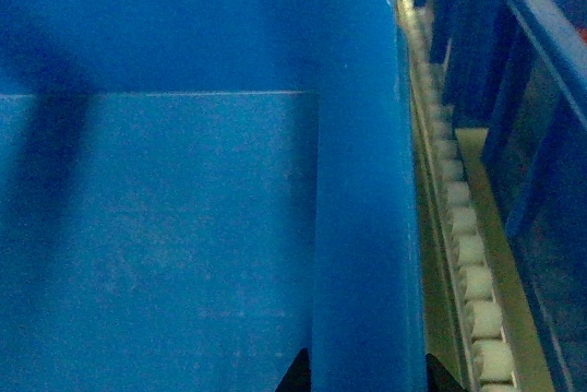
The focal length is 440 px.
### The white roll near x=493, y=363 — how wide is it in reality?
Approximately 1.2 inches.

